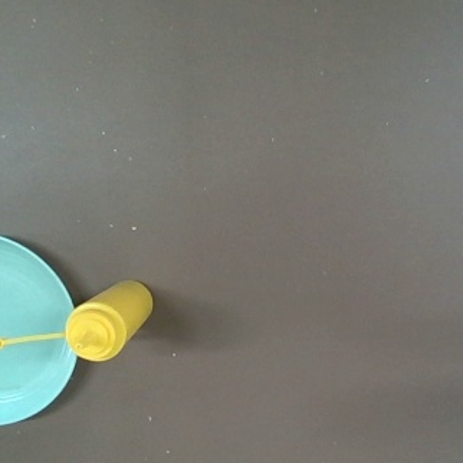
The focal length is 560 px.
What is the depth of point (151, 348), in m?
0.582
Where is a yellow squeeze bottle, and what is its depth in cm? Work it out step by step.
Location: (105, 321)
Endpoints: (90, 299), (128, 338)
Apparent size = √((128 - 90)² + (338 - 299)²) = 54 px
Actual size ≈ 4.3 cm
Distance = focal length × actual size / apparent size = 560 × 4.3 / 54 = 44.6 cm
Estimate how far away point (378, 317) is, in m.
0.581
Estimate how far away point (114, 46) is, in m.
0.527
